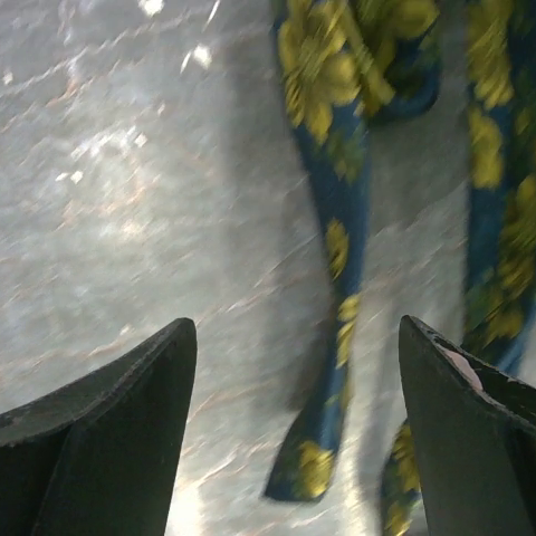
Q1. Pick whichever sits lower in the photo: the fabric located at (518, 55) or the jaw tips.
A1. The jaw tips.

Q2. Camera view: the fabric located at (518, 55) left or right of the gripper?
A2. Right.

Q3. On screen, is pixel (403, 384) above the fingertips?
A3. No.

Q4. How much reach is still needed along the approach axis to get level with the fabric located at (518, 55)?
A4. About 0.109 metres.

